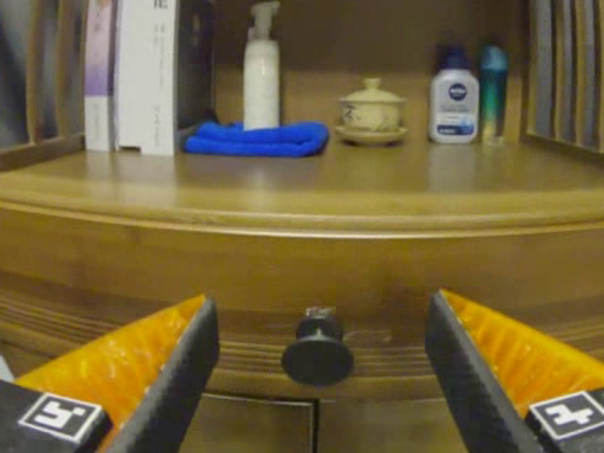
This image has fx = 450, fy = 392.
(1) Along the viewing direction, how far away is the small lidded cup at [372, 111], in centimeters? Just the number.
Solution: 47.8
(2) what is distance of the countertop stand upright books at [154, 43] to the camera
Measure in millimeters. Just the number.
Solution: 385
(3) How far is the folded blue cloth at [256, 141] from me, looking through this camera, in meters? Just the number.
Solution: 0.433
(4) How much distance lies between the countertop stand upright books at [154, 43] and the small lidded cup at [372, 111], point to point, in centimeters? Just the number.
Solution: 25.1
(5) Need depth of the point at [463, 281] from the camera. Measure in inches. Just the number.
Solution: 9.6
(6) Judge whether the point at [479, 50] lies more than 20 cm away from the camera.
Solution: yes
